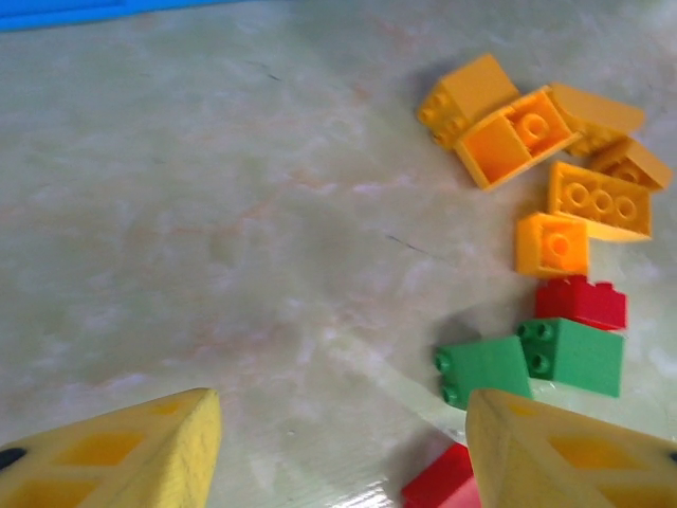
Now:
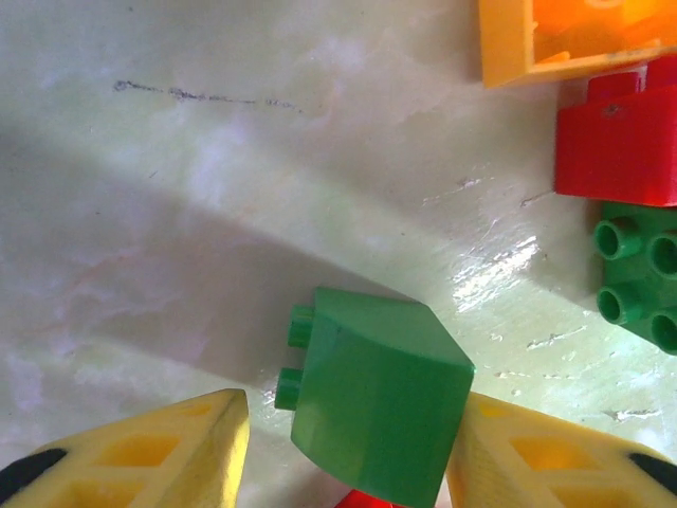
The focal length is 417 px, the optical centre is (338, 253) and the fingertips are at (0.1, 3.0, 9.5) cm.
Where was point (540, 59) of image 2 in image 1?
[542, 265]
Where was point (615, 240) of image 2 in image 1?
[543, 330]
